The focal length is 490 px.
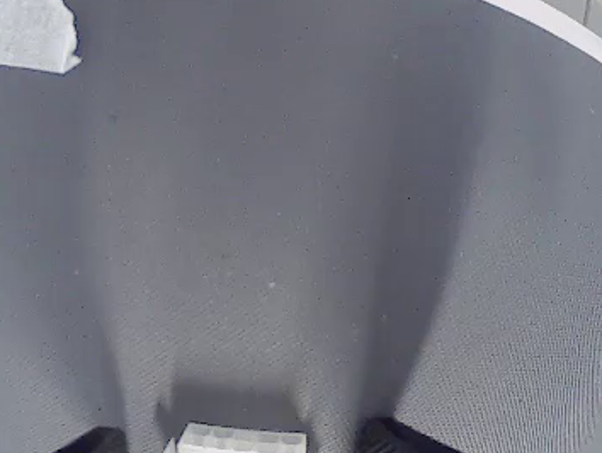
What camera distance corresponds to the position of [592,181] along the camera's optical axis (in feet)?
0.255

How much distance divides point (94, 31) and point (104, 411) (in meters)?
0.075

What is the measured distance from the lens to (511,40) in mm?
76

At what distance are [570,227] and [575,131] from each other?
19mm

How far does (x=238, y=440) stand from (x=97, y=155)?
2.22 inches

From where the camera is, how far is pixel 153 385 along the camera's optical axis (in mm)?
81

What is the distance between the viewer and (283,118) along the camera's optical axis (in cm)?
7.8

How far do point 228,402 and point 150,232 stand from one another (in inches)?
1.33

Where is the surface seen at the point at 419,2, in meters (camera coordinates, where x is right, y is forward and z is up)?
(0.023, 0.076, 0.040)

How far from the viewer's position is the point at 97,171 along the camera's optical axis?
0.079m

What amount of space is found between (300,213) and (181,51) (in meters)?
0.035

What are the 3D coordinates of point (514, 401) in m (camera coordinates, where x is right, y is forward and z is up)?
(0.046, 0.081, -0.038)

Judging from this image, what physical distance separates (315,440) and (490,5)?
0.089m

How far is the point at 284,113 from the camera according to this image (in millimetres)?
78

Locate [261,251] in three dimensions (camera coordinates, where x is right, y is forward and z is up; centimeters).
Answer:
(-0.6, 7.9, -0.4)

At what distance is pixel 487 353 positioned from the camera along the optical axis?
0.080 m

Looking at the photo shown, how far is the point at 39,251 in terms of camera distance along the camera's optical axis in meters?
0.080

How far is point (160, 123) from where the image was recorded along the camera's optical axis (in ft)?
0.257
